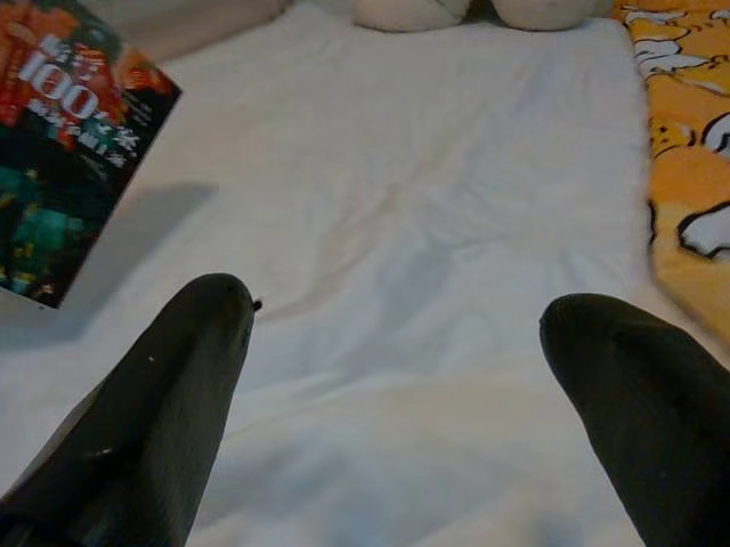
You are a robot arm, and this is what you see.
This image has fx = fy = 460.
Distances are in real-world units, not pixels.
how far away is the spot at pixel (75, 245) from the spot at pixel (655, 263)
0.388 m.

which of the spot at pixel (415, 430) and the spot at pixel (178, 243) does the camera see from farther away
The spot at pixel (178, 243).

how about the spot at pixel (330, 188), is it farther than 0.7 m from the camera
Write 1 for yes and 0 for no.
0

